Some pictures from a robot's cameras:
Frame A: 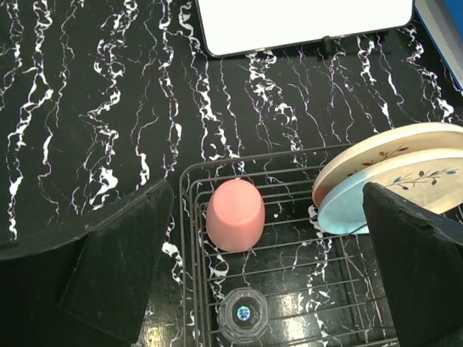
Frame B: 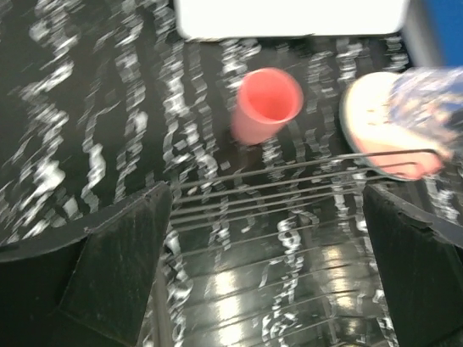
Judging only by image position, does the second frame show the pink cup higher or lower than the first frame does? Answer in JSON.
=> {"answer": "higher"}
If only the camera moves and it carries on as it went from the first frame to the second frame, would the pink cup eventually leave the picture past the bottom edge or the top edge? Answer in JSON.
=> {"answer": "the top edge"}
